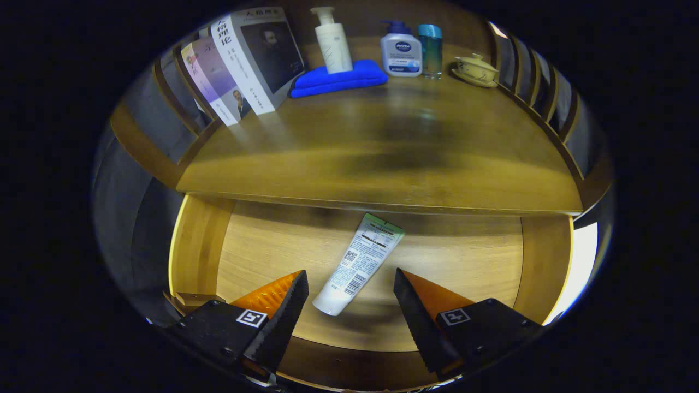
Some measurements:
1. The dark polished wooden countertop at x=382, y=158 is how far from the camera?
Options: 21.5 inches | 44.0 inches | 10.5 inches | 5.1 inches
5.1 inches
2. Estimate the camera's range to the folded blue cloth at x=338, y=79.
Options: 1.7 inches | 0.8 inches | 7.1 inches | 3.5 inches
7.1 inches
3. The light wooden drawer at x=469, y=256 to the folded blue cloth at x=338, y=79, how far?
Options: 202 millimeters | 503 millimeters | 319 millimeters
319 millimeters
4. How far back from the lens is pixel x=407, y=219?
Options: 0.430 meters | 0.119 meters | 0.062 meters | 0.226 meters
0.226 meters
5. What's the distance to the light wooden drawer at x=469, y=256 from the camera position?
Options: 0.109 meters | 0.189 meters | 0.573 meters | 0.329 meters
0.189 meters
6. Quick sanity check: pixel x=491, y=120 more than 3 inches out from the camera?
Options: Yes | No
Yes
